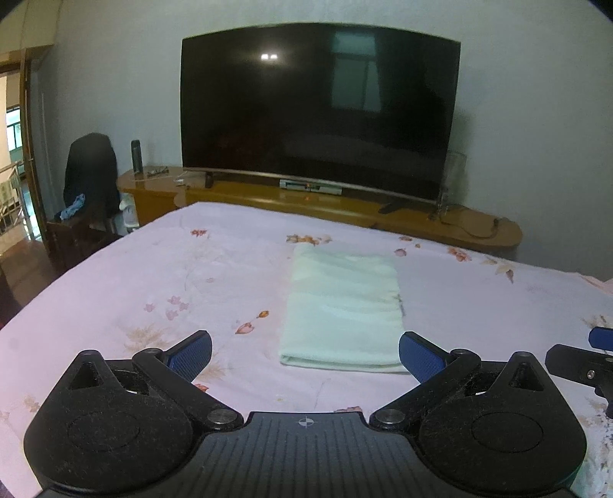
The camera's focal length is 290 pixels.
Could you check if the pale green cloth located at (x=340, y=310) is closer to the camera than 20 cm?
A) No
B) Yes
Answer: A
Need depth of the dark television located at (x=320, y=111) from the camera.
A) 101.4 cm
B) 64.6 cm
Answer: A
The point at (x=299, y=213) and the floral bed sheet located at (x=153, y=276): which one is nearer to the camera?
A) the floral bed sheet located at (x=153, y=276)
B) the point at (x=299, y=213)
Answer: A
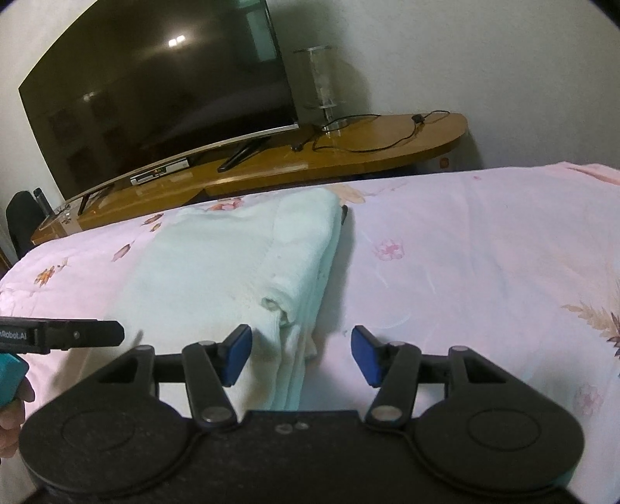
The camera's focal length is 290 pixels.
Could you check if the pink floral bedsheet located at (x=484, y=248) is closer to the camera than 40 cm?
A) No
B) Yes
Answer: B
Need depth of the point at (x=171, y=98) from the camera.
A) 70.0 cm
B) 120.6 cm
Answer: A
The point at (x=349, y=204) and the point at (x=177, y=68): which one is nearer to the camera?
A) the point at (x=177, y=68)
B) the point at (x=349, y=204)
Answer: B
